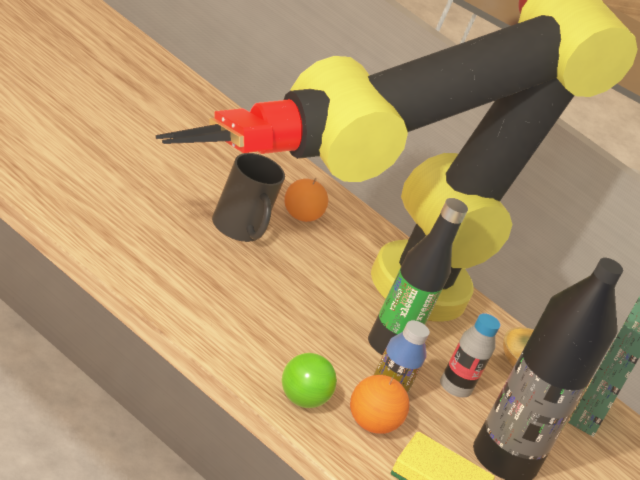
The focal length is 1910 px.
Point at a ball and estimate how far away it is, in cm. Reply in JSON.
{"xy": [309, 380], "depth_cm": 227.3}
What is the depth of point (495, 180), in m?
2.469
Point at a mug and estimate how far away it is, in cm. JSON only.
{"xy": [248, 197], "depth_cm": 251.3}
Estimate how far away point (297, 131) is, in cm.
225.9
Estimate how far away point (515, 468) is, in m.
2.331
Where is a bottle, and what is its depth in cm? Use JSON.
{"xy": [470, 357], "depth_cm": 241.0}
